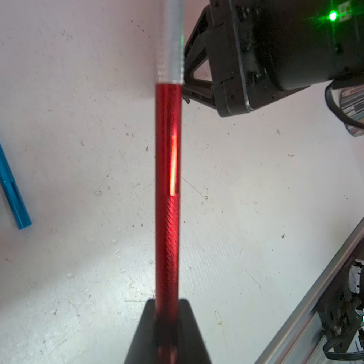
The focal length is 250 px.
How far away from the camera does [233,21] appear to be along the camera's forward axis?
140 millimetres

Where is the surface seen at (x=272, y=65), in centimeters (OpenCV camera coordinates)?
(5.6, -6.8, 15.5)

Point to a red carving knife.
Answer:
[168,187]

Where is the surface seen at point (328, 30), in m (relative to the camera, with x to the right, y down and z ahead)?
(0.075, -0.074, 0.130)

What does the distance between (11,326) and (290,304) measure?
0.895ft

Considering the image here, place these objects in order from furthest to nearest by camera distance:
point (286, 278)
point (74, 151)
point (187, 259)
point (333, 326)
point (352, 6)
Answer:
point (333, 326)
point (286, 278)
point (187, 259)
point (74, 151)
point (352, 6)

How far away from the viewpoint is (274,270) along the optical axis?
0.920ft

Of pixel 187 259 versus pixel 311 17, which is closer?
pixel 311 17

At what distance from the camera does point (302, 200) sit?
33.1 centimetres

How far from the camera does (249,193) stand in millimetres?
273

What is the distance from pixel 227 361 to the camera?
227 millimetres

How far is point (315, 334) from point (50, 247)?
1.036 feet

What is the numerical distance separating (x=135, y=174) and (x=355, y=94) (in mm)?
414

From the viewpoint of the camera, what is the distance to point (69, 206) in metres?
0.163

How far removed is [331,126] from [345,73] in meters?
0.307

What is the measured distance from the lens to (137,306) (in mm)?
183

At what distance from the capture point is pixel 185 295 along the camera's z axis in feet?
0.687

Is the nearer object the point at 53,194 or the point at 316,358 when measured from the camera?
the point at 53,194
